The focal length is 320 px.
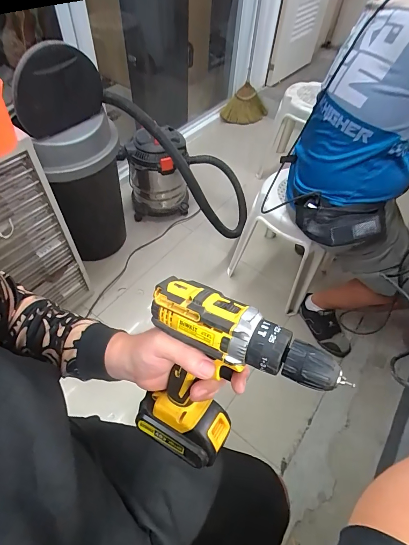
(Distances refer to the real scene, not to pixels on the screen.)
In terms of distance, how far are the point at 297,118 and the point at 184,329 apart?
1.544 meters

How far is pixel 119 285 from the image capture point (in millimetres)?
1370

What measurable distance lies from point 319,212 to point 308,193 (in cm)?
5.8

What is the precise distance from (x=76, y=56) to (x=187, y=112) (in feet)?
5.130

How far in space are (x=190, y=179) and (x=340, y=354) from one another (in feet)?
2.782

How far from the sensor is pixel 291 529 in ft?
2.914

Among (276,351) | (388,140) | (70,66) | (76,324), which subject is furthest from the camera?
(70,66)

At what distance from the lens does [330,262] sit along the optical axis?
4.607ft

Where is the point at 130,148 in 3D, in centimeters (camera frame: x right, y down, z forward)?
(-32.0, -53.9, 137.8)

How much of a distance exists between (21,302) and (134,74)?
214.0 centimetres

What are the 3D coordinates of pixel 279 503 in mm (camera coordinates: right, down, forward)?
(131, 406, 556)

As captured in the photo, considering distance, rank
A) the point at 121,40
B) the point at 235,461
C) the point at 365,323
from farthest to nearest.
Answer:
the point at 121,40 > the point at 365,323 > the point at 235,461

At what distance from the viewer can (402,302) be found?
3.104ft

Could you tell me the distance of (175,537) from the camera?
42.9 cm

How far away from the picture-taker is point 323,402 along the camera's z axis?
109.2cm

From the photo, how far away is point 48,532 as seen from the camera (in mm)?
266

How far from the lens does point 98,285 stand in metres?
1.359

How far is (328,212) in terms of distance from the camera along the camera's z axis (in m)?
0.816

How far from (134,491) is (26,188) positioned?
2.524 feet

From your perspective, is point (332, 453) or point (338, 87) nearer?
point (338, 87)

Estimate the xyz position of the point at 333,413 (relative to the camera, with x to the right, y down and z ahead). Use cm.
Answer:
(43.4, 47.6, 106.8)

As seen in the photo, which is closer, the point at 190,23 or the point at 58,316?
the point at 58,316

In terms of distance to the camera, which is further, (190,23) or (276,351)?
(190,23)
